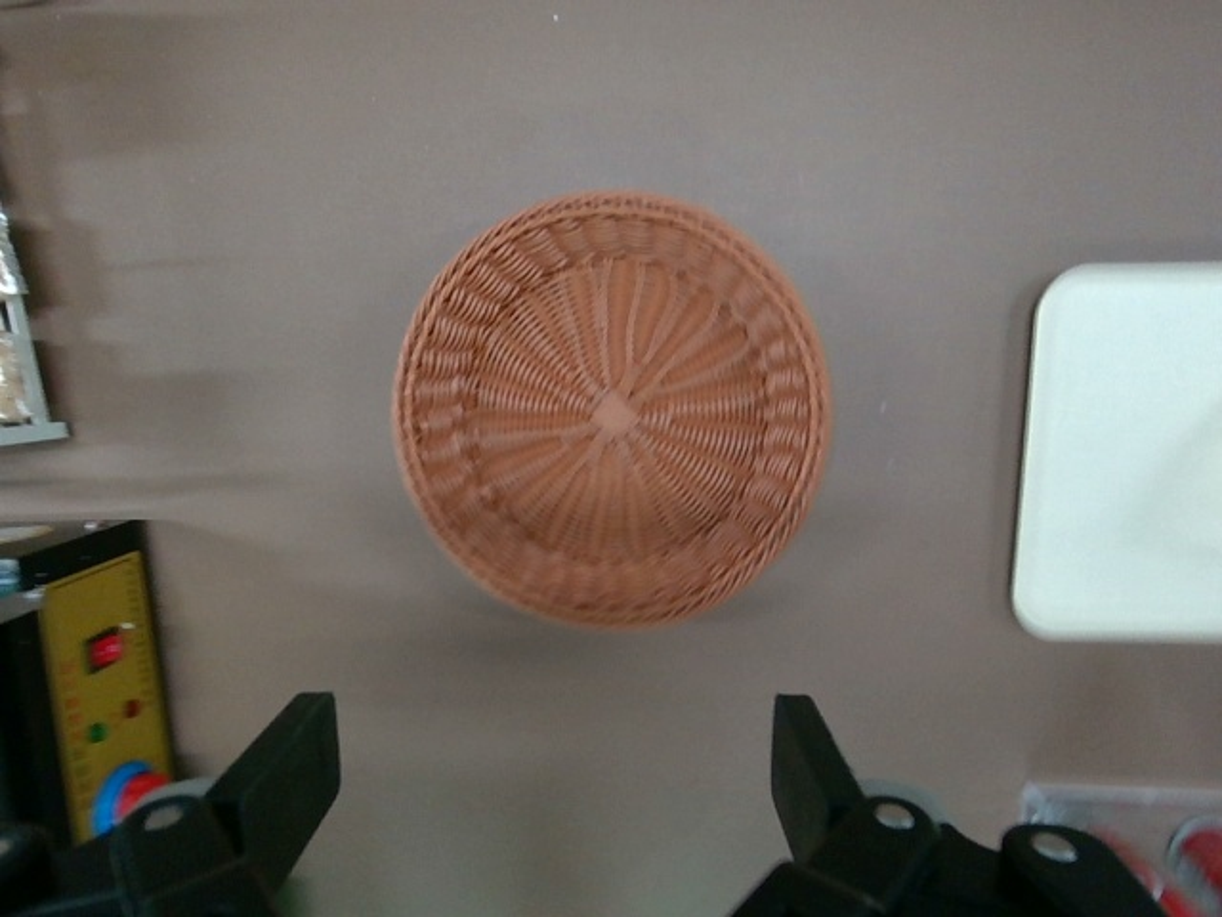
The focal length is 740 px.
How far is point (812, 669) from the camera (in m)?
0.571
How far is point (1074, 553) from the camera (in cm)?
54.3
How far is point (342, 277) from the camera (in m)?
0.545
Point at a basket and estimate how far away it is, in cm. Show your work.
Position in the image: (613, 411)
Endpoints: (611, 191), (611, 627)
Span in pixels = 627 - 191 = 436 px
Real span: about 28.9 cm
Depth = focal length * real span / span in pixels = 740 * 28.9 / 436 = 49.1 cm
